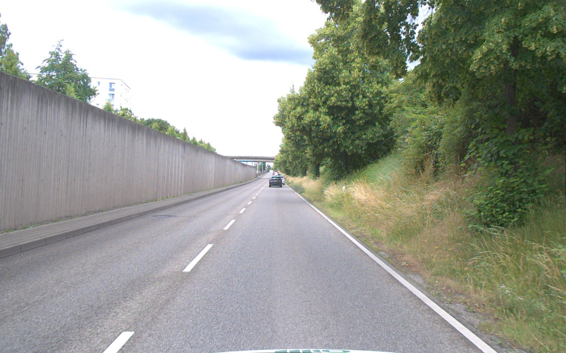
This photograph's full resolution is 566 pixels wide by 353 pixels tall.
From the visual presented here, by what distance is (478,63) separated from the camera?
6674mm

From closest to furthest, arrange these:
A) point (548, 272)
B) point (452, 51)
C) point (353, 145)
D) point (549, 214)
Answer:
point (548, 272) < point (549, 214) < point (452, 51) < point (353, 145)

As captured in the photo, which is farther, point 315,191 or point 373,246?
point 315,191

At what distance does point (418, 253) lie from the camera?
29.7 ft

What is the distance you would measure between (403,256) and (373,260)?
0.71m

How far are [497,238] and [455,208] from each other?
1.77 meters

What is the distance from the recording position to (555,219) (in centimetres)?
711

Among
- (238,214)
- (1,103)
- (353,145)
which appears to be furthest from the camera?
(353,145)

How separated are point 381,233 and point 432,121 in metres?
5.87

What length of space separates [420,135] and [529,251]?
10.7 m

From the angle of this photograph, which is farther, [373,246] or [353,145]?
[353,145]

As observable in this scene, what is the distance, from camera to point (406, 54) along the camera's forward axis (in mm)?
9160

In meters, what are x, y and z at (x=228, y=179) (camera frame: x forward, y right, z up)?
(59.33, -7.41, -0.66)

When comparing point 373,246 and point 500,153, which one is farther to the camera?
point 373,246

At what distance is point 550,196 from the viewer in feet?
27.4

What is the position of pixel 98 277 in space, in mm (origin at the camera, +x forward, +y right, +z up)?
(7098, -2824, -1478)

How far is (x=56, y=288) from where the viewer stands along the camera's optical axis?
6.50m

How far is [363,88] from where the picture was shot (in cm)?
2626

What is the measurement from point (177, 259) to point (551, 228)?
615cm

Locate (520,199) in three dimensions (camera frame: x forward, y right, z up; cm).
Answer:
(824, 403, -43)

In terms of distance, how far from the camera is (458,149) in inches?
516

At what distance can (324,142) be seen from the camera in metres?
27.4

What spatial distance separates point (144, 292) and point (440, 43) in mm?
5893
